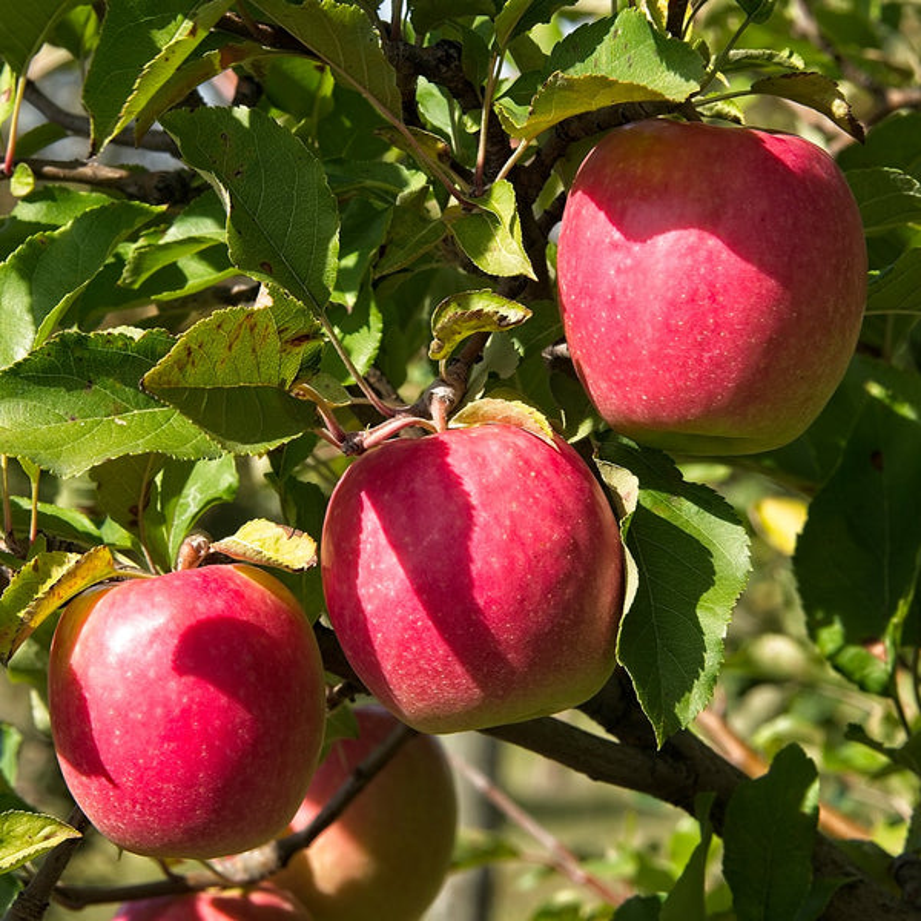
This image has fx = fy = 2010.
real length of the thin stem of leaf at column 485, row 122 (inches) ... 1.4
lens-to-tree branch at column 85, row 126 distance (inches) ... 24.7
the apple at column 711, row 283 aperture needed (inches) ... 3.1
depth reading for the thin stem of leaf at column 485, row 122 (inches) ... 19.4
